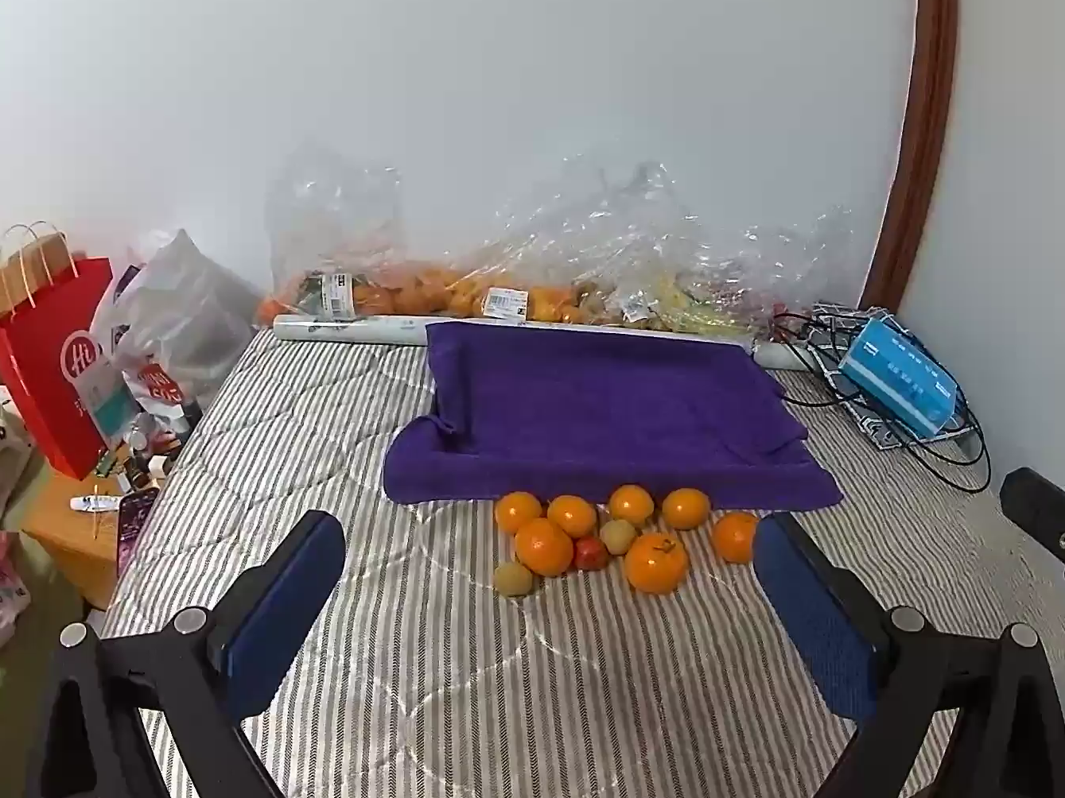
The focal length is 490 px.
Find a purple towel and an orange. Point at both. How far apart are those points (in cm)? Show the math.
Purple towel: at (547, 413), depth: about 46.3 cm
Orange: at (542, 546), depth: about 30.9 cm
Offset in the image plane: about 7.7 cm
Depth offset = 46.3 - 30.9 = 15.4 cm
Straight-line distance = sqrt(offset in the image plane^2 + depth offset^2) = sqrt(7.7^2 + 15.4^2) = 17.2 cm
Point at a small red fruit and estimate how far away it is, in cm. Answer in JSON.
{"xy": [591, 553], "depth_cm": 32.0}
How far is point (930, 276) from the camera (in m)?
0.618
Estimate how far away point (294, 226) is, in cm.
42.0
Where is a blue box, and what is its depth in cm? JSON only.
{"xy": [883, 363], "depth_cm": 48.1}
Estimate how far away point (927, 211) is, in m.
0.606
